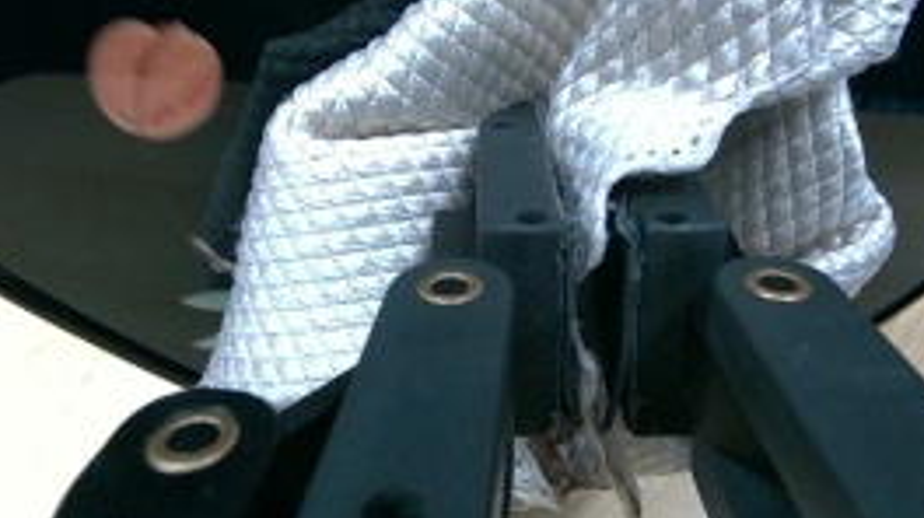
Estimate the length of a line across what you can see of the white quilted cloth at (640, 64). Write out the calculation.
True size ≈ 8.3 cm
Edges: (263, 141), (908, 11)
Size in pixels = sqrt((908 - 263)^2 + (141 - 11)^2) = 658 px
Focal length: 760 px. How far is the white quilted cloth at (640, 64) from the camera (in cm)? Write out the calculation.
Distance = focal length * true size / size in pixels = 760 * 8.3 / 658 = 9.6 cm
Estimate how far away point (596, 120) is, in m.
0.10
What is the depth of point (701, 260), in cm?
8.1
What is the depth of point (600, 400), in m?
0.09
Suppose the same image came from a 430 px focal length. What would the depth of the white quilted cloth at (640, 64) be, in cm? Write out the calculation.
Distance = focal length * true size / size in pixels = 430 * 8.3 / 658 = 5.4 cm
